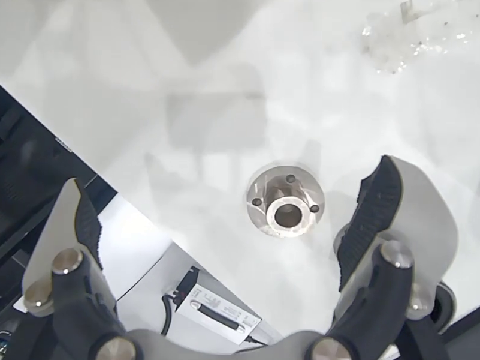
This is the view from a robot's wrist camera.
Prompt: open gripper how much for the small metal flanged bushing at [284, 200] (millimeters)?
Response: Approximately 59 mm

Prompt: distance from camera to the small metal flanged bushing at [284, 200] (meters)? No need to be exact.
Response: Approximately 0.20 m

